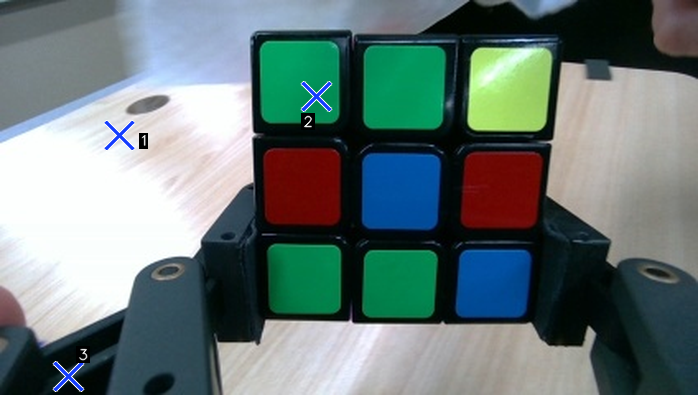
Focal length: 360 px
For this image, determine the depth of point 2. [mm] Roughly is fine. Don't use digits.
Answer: seventy-two millimetres
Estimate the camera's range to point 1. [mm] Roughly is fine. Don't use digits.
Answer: three hundred sixty-four millimetres
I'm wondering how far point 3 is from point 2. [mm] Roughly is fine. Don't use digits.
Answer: sixty-five millimetres
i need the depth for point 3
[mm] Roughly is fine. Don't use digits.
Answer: fifty-nine millimetres
